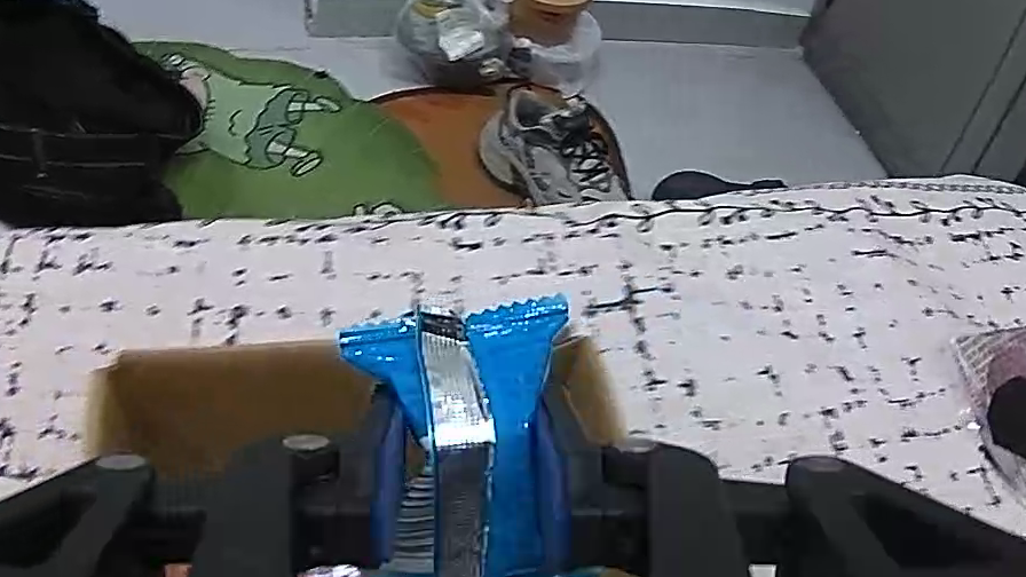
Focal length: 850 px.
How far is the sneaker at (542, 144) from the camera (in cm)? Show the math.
Physical span ≈ 17.0 cm
Edges: (479, 149), (604, 141)
Apparent span = √((604 - 479)² + (149 - 141)²) = 125 px
Depth = focal length · physical span / apparent span = 850 · 17.0 / 125 = 115.6 cm
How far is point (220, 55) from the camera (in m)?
1.287
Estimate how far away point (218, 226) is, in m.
0.401
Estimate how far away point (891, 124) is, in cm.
131.4
